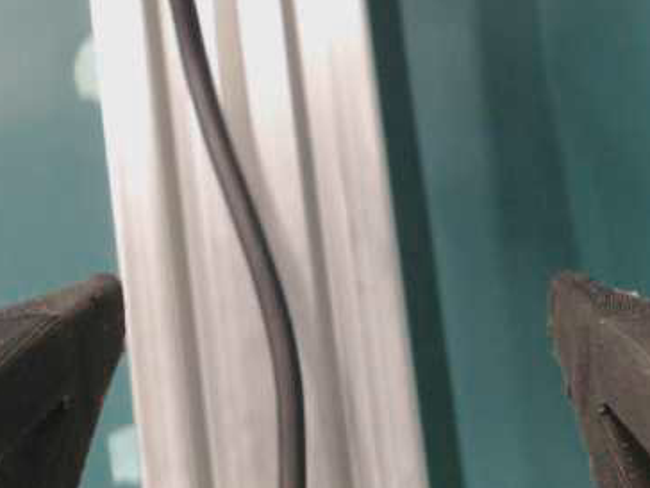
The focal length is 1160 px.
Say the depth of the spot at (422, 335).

0.273 m.

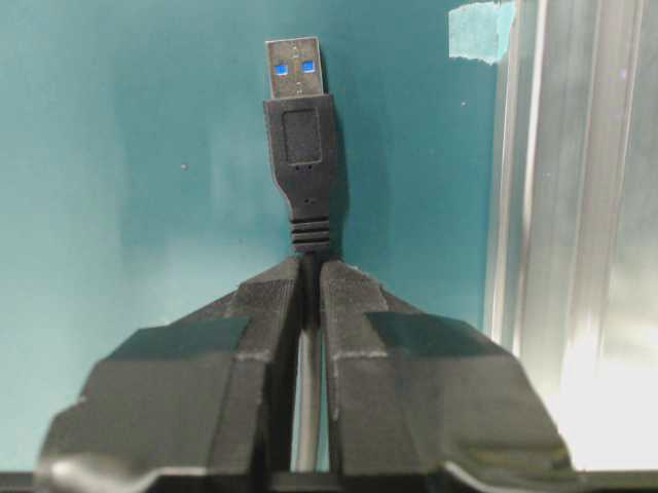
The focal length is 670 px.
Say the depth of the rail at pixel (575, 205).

0.135 m.

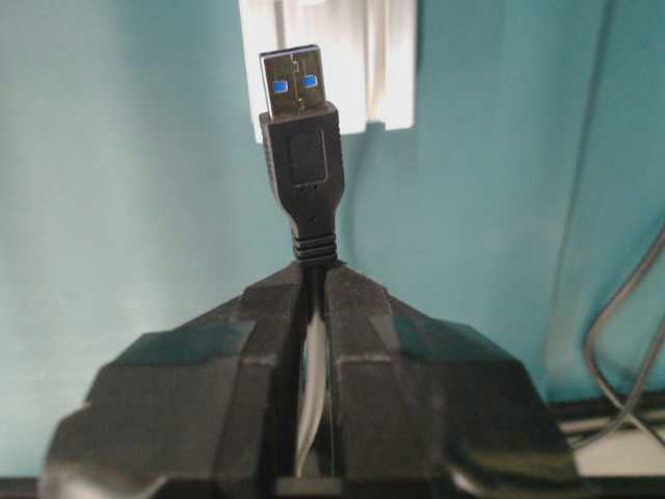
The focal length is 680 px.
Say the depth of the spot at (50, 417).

0.331 m.

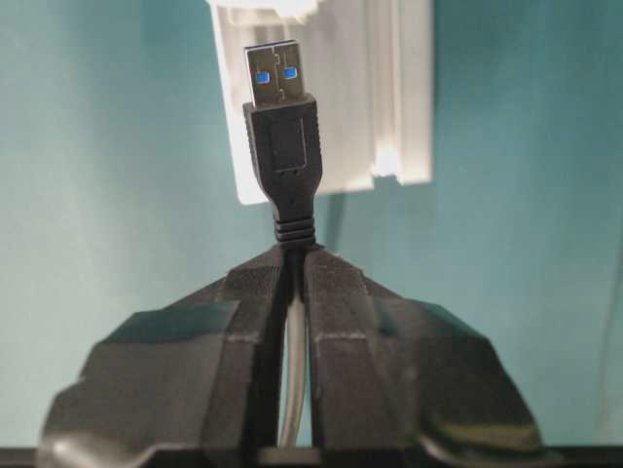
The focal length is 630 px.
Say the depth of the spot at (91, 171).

0.204 m.

